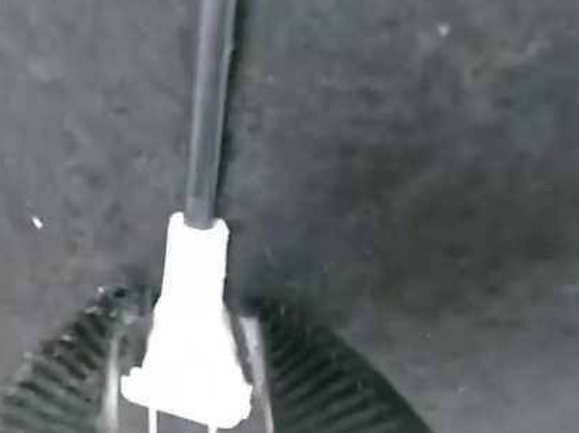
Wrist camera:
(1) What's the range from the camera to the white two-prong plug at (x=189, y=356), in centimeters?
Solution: ~11.9 cm
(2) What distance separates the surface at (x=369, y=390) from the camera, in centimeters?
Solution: ~9.8 cm
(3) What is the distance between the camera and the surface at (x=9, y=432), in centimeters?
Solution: ~8.5 cm
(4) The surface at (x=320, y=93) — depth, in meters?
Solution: ~0.090 m
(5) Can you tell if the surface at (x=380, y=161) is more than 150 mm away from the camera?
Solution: no
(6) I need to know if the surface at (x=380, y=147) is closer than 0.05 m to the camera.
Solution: no
